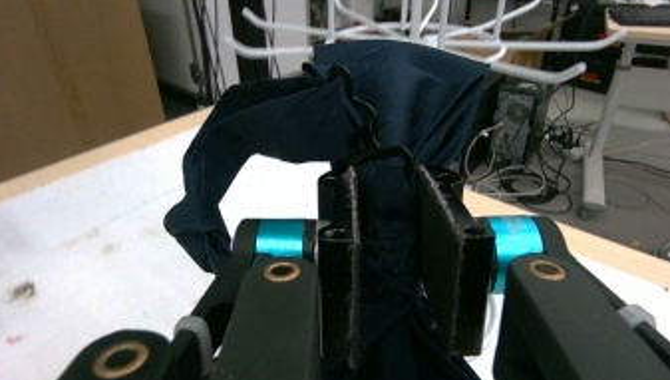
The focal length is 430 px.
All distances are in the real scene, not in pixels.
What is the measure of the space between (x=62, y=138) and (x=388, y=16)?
8.059ft

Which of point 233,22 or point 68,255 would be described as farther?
point 233,22

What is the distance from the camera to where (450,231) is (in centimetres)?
8.2

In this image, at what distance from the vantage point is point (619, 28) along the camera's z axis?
3.778 feet

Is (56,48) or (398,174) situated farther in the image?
(56,48)

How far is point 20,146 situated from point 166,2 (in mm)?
996

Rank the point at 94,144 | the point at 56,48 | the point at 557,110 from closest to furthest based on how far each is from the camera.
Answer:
the point at 56,48, the point at 94,144, the point at 557,110

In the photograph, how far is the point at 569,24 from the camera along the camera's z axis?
242.1 centimetres

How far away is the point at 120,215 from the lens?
466 mm

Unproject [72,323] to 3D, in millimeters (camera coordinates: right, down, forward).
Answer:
(-207, 105, 342)

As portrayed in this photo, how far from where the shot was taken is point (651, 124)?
222.6 centimetres

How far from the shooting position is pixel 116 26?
5.939 feet

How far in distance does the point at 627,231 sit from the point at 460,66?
1692 millimetres

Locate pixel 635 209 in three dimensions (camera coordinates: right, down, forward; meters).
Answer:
(1.132, 0.075, 1.602)

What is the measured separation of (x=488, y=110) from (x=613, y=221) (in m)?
0.609

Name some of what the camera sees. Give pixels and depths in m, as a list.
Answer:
- looped strap [338, 116]: 0.117 m

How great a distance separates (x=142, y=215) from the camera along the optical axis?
465 millimetres

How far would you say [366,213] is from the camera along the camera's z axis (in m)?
0.107
